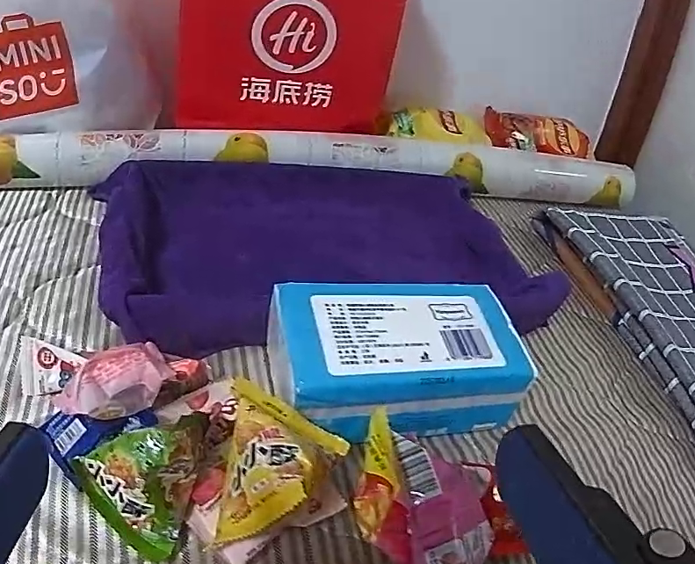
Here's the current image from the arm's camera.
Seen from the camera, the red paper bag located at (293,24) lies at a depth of 49 cm.
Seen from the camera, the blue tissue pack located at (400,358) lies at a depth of 31 cm.
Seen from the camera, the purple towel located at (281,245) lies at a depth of 46 cm.
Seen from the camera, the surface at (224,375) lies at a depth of 35 cm.
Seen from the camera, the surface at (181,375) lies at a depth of 30 cm.
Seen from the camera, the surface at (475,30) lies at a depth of 66 cm.
